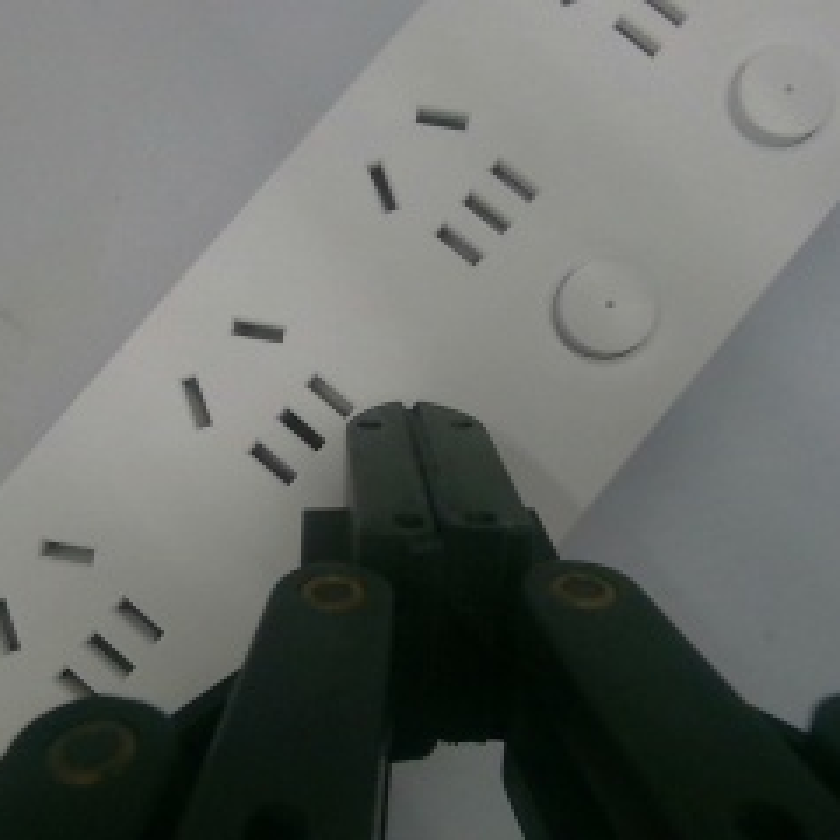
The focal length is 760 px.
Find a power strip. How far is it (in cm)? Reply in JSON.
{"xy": [523, 229], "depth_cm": 11.2}
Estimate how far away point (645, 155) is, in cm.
11.3
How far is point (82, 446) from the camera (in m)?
0.11
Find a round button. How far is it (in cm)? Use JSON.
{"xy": [607, 302], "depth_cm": 11.0}
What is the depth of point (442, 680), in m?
0.08
